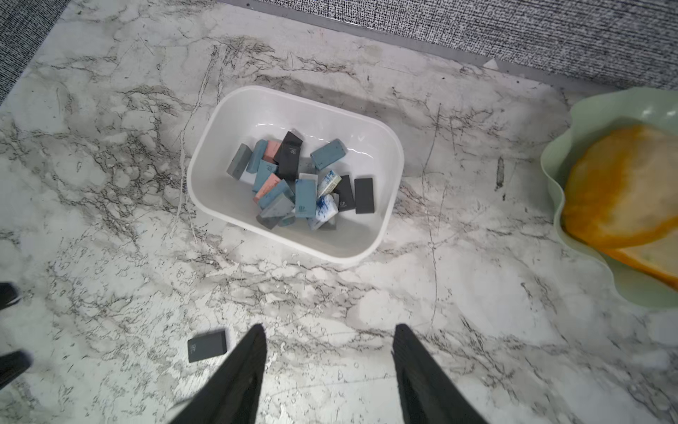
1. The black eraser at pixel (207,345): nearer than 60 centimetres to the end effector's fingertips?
yes
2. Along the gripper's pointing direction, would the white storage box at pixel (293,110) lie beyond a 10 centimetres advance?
yes
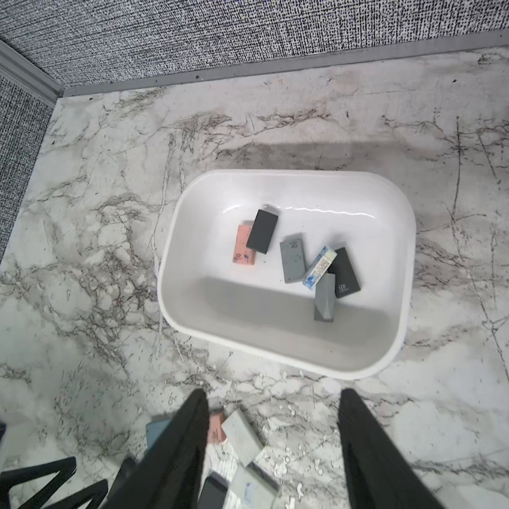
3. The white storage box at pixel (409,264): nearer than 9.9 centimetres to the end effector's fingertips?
no
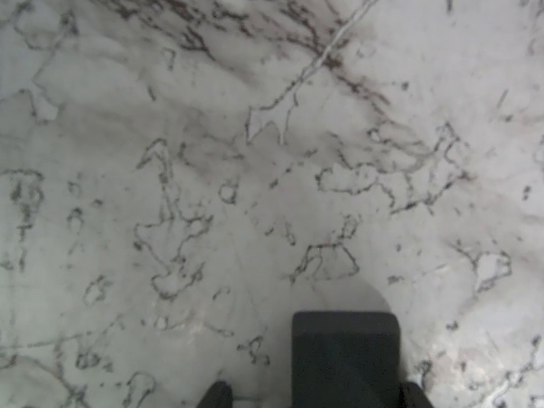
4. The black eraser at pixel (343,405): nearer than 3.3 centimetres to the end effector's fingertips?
yes
